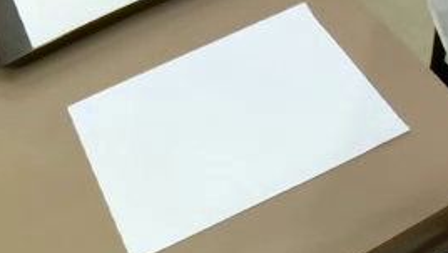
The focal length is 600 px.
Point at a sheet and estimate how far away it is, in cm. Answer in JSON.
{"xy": [238, 126], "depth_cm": 59.9}
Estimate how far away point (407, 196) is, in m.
0.533
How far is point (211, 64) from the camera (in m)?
0.647
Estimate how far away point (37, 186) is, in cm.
60.1
